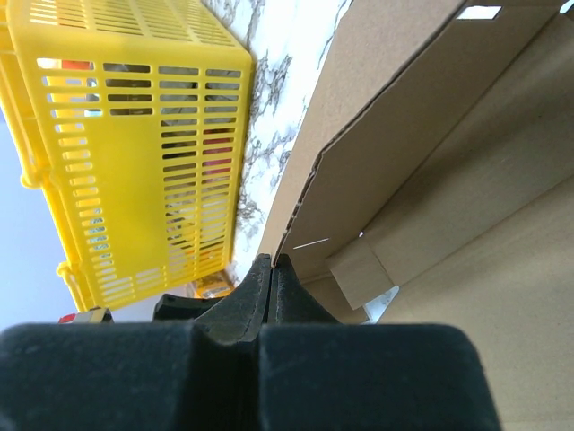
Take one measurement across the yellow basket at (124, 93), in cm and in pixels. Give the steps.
Physical size ≈ 24.3 cm
Opposite edges: (19, 155), (241, 155)
Size in pixels = 241 − 19 = 222 px
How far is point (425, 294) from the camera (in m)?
0.199
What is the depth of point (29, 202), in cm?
72.3
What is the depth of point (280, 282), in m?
0.111
